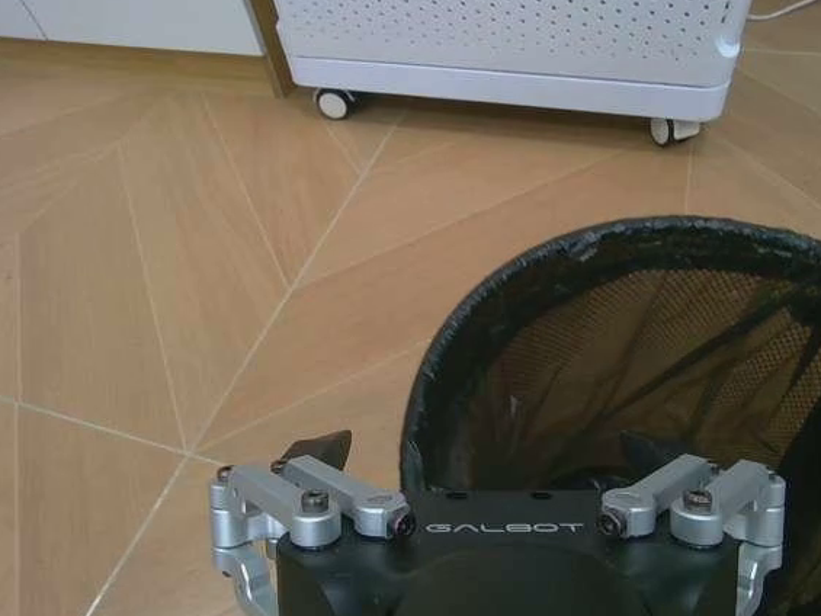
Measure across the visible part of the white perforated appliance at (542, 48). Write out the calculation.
True size ≈ 54.4 cm
Edges: (285, 48), (738, 48)
Size in pixels = 738 - 285 = 453 px
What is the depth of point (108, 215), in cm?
73.0
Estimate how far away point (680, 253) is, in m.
0.28
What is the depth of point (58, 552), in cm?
46.9
